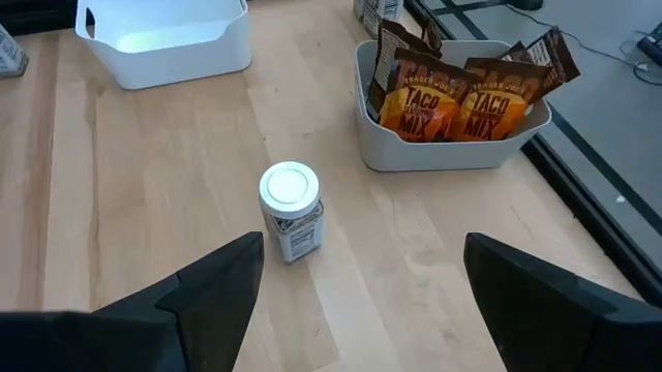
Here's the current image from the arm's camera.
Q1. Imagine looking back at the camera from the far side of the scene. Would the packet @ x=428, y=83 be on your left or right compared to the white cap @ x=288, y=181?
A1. left

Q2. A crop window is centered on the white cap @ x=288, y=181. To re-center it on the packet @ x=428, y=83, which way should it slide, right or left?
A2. right

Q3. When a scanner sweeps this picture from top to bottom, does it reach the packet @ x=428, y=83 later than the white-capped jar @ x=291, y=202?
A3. no

